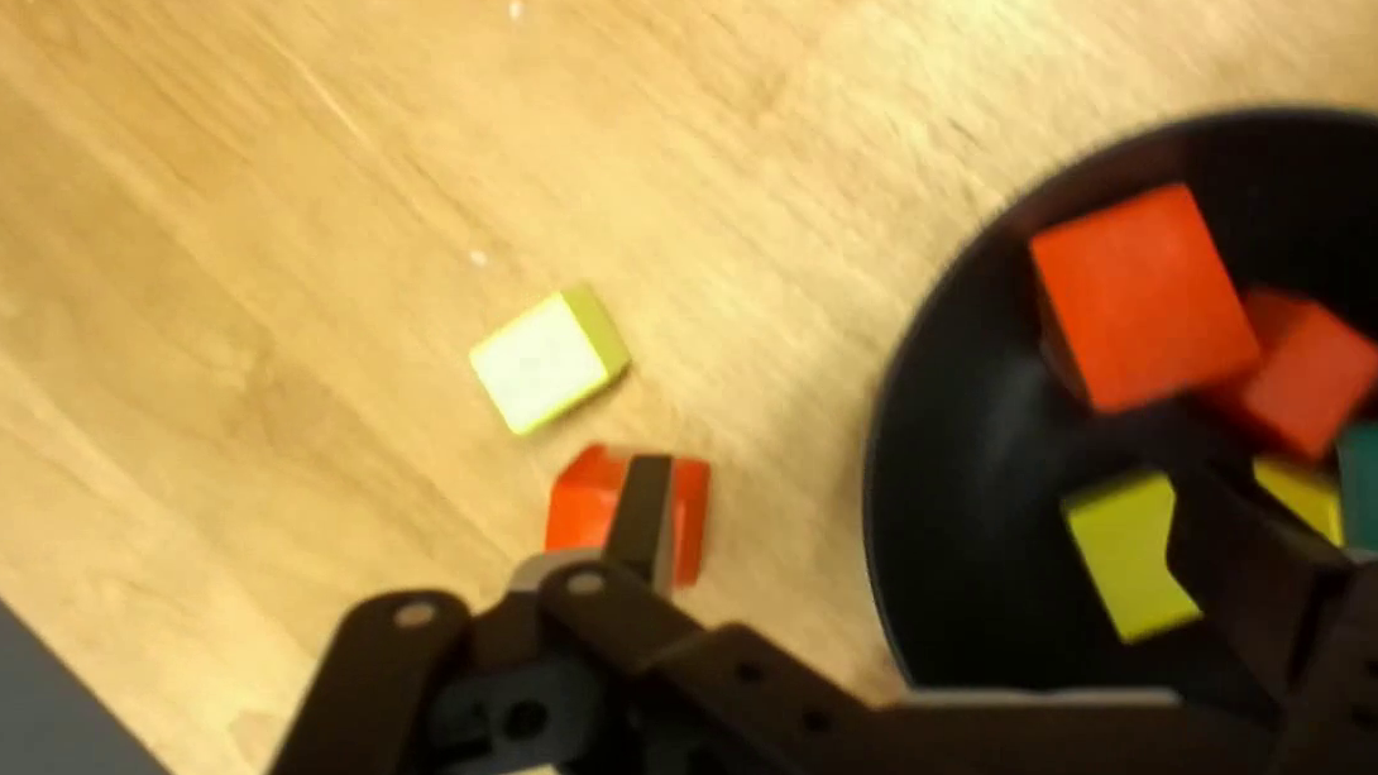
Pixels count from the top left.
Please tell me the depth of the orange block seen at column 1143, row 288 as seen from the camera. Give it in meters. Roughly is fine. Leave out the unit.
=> 0.22
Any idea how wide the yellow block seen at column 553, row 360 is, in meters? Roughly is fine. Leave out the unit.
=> 0.03
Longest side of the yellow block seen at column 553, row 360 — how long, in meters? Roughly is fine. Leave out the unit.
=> 0.04
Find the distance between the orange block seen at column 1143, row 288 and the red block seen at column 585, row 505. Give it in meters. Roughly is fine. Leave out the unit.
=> 0.16
